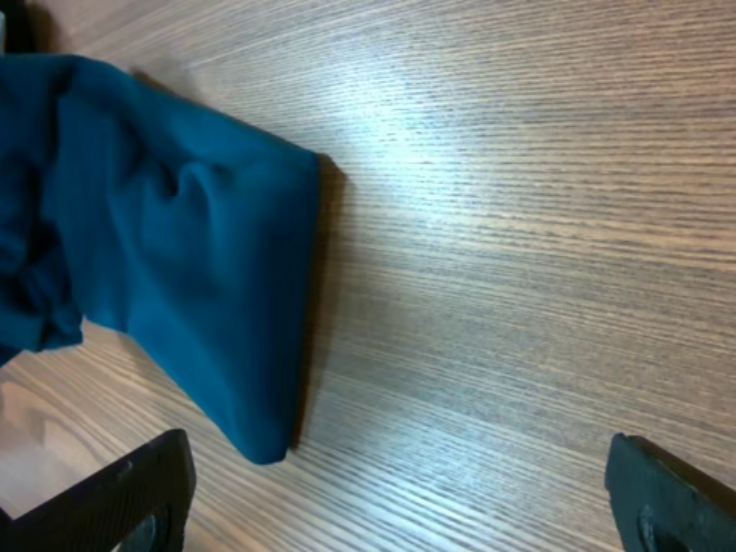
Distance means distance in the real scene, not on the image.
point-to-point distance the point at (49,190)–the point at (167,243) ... 11.3 cm
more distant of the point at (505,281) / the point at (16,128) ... The point at (16,128)
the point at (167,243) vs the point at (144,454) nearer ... The point at (144,454)
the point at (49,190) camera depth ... 36.3 cm
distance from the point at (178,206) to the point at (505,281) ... 20.6 cm
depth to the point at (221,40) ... 31.7 cm
